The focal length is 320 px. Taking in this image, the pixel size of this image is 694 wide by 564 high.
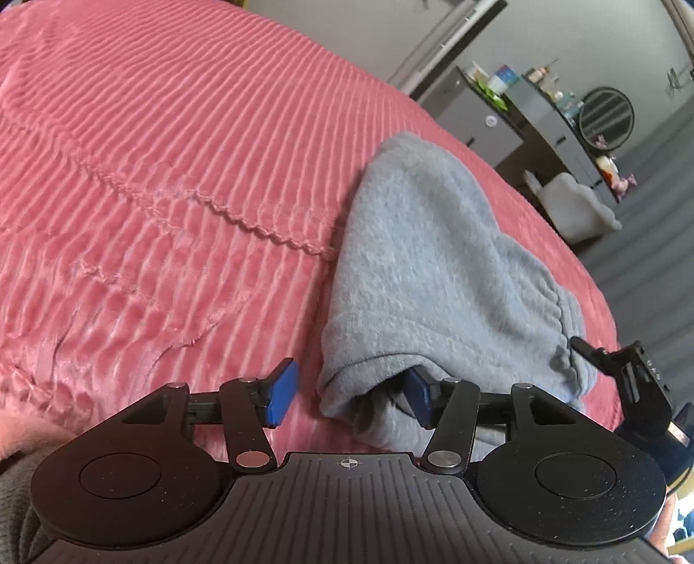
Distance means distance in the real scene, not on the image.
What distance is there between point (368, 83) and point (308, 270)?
419mm

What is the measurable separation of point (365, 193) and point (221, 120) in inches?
6.35

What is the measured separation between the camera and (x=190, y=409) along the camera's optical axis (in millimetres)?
85

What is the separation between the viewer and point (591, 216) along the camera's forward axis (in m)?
1.316

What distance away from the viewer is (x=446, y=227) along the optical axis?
241 millimetres

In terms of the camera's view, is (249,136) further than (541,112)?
No

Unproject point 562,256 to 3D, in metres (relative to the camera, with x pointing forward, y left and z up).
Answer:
(0.680, -0.532, 0.087)

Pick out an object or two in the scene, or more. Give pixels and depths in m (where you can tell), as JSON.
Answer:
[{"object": "grey pants", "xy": [434, 269]}, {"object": "round mirror", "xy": [607, 113]}, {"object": "pink ribbed bedspread", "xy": [152, 174], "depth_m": 0.189}]

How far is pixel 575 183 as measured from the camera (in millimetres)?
1304

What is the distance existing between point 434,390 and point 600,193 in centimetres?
215.3

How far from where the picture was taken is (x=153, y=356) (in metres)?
0.148

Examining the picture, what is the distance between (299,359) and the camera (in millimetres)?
201

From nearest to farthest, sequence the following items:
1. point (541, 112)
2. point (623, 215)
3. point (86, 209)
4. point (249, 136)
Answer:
point (86, 209)
point (249, 136)
point (541, 112)
point (623, 215)

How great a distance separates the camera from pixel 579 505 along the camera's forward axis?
0.039 metres

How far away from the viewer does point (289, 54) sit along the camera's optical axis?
38.7 cm

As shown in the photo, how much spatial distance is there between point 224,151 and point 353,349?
204mm

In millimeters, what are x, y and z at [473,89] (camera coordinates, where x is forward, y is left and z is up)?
(1230, -585, 960)

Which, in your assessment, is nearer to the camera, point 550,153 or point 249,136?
point 249,136
